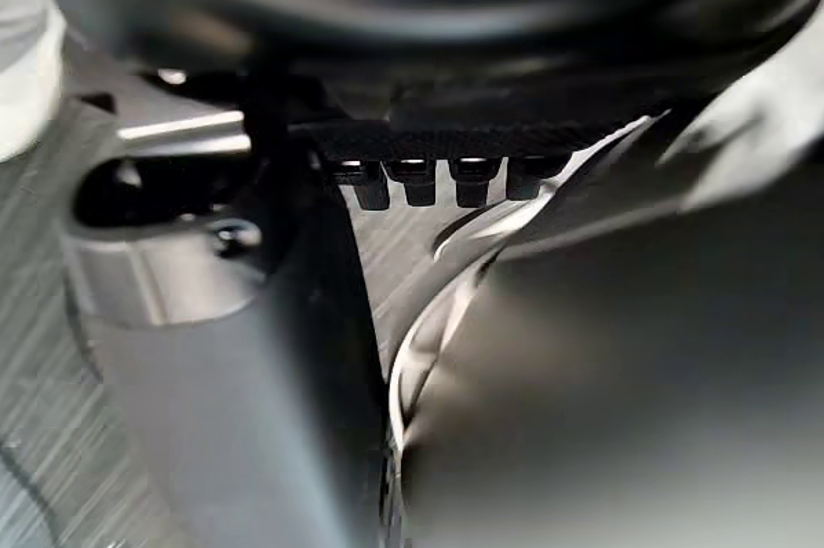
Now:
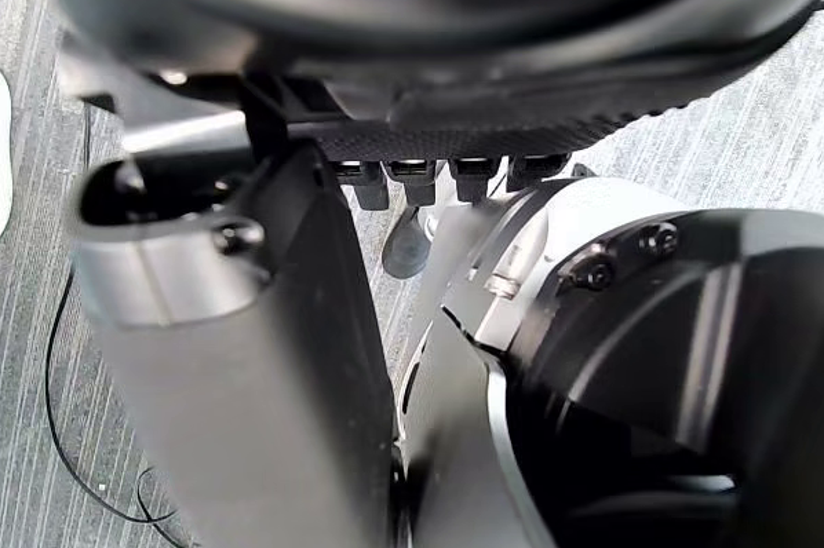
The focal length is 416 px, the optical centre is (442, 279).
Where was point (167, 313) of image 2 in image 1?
on the gripper
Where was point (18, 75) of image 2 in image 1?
out of view
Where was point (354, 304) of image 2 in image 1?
on the gripper
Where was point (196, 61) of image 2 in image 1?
on the gripper
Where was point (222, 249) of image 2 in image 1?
on the gripper
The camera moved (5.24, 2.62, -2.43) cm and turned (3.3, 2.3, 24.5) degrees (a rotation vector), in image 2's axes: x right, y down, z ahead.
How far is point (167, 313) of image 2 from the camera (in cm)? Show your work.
Match in image 1: it moves with the camera, so can't triangulate
Depth by eye ≈ 4.0 cm
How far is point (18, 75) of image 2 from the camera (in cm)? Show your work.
Match in image 1: out of view, so can't triangulate
Depth by eye ≈ 58.0 cm
